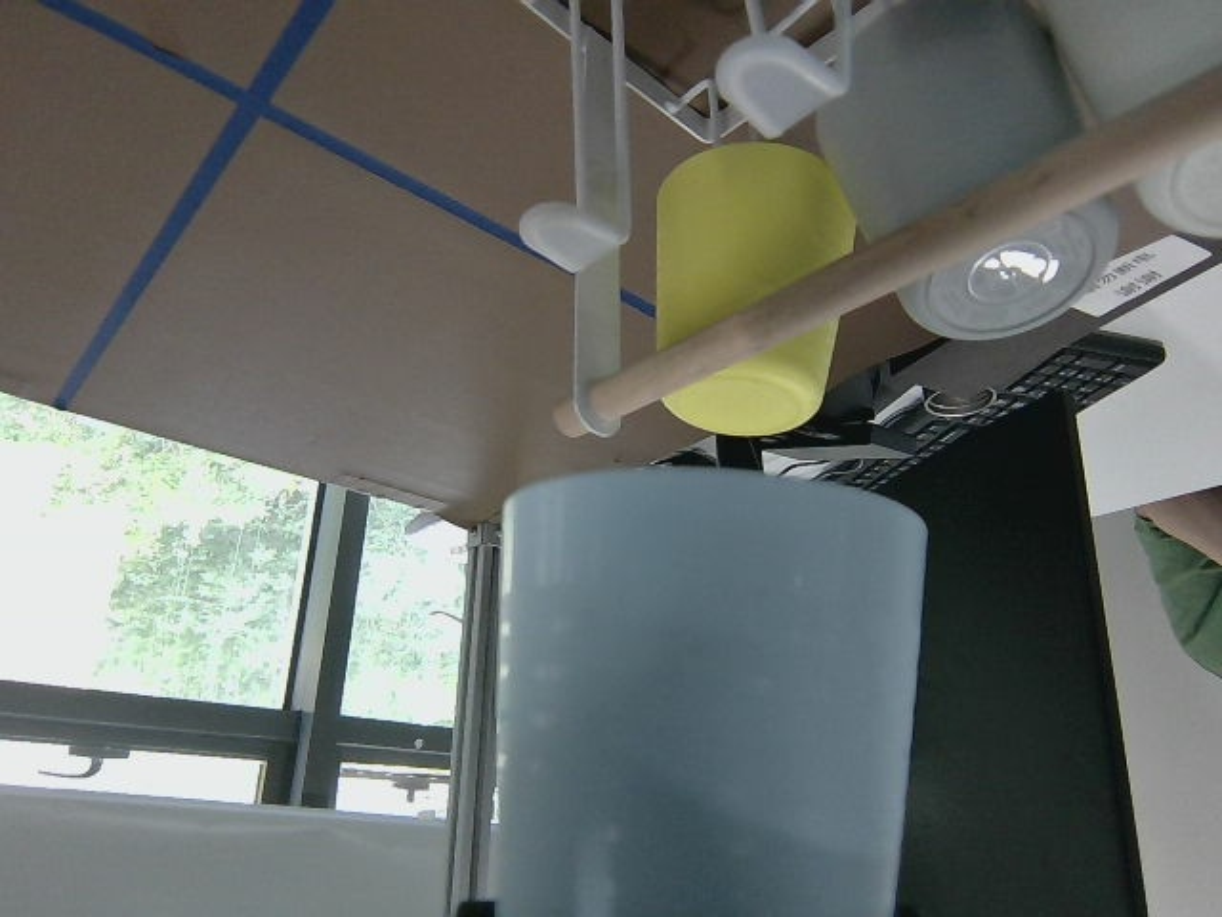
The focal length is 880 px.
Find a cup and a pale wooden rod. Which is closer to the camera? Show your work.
Cup: pixel (711, 629), depth ~ 10.4 cm
Pale wooden rod: pixel (1177, 123), depth ~ 17.1 cm
Depths: 10.4 < 17.1
Closer to the camera: cup
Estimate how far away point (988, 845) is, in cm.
52.6
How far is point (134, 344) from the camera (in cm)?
57.8
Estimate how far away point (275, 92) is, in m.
0.386
